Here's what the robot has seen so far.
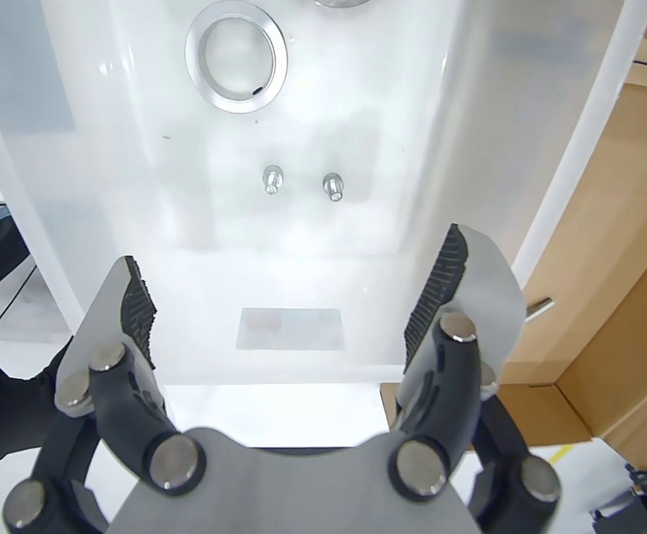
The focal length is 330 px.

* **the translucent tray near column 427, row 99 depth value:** 178 millimetres
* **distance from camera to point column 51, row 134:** 108 millimetres
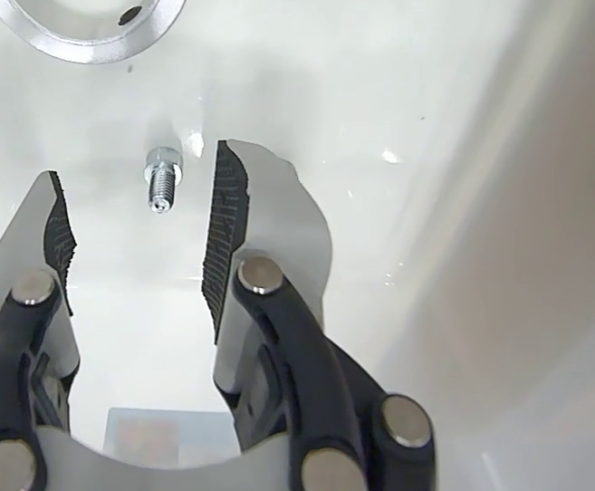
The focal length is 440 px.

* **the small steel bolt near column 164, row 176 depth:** 128 millimetres
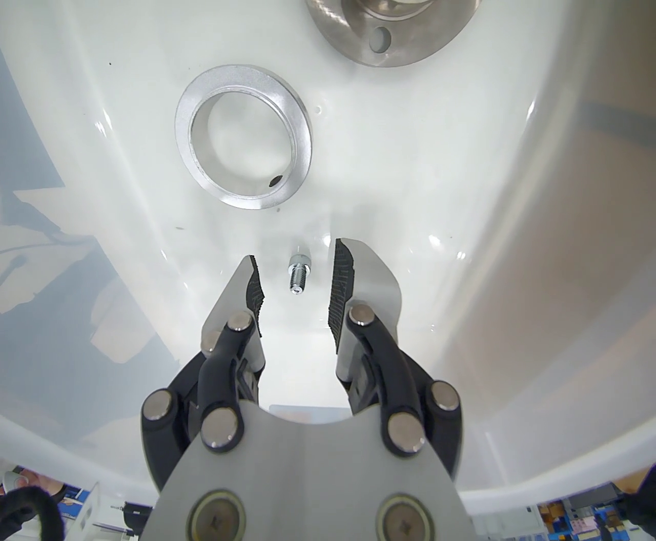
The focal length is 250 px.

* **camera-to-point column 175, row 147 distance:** 104 millimetres
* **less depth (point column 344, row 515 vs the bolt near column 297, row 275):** point column 344, row 515
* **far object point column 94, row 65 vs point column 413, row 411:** point column 94, row 65
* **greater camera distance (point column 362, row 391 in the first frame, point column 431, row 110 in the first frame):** point column 362, row 391 in the first frame
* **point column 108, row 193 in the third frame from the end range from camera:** 198 millimetres
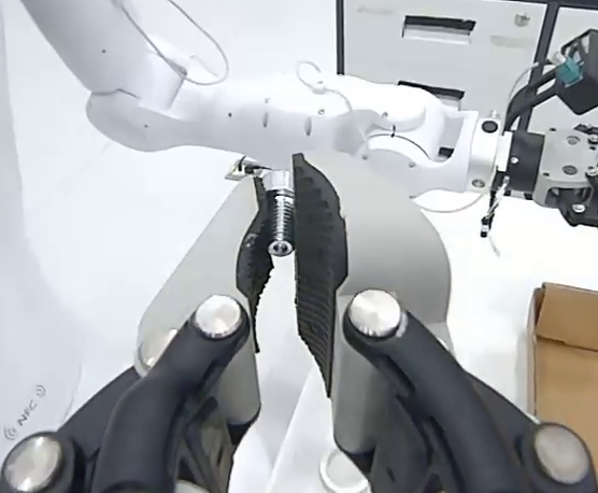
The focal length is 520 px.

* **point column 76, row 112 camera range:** 2184 millimetres
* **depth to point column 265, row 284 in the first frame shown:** 258 millimetres
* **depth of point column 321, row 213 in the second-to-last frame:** 121 millimetres
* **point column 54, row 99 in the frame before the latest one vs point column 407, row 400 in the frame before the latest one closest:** point column 407, row 400 in the frame before the latest one
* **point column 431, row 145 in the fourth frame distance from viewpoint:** 462 millimetres
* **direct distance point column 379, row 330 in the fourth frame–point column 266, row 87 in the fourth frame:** 451 millimetres
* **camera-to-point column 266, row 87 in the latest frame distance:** 499 millimetres
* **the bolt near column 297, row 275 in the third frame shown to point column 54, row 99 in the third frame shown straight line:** 126 millimetres
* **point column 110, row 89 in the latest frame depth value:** 515 millimetres
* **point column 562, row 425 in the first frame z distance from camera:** 345 millimetres
